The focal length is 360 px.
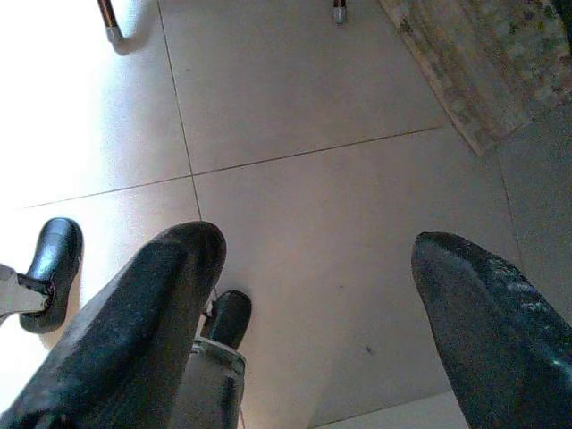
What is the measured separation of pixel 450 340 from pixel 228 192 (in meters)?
0.58

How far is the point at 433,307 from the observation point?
0.09 metres

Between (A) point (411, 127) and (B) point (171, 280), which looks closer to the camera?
(B) point (171, 280)

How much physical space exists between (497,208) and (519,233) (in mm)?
67

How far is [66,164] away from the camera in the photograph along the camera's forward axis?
0.62m

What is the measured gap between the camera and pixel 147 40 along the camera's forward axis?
0.64 metres

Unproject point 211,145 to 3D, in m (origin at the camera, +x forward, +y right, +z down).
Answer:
(0.641, -0.132, -0.115)

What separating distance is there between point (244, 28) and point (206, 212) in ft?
1.12

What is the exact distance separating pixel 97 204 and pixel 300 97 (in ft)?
1.32

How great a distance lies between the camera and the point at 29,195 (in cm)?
61.4

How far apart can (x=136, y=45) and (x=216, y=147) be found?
9.11 inches

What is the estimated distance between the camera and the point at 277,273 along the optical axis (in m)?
0.64

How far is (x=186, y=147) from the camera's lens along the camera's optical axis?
0.64m

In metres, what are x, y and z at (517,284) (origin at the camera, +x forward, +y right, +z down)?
(0.067, 0.043, 0.014)

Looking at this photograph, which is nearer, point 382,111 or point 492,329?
point 492,329

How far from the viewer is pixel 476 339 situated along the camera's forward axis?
71mm

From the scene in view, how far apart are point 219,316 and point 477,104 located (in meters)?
0.62

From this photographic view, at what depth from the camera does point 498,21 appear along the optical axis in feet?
2.24

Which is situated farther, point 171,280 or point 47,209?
point 47,209

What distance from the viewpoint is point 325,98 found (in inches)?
26.09

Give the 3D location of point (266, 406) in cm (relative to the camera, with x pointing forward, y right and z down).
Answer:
(63.9, -3.3, 34.9)
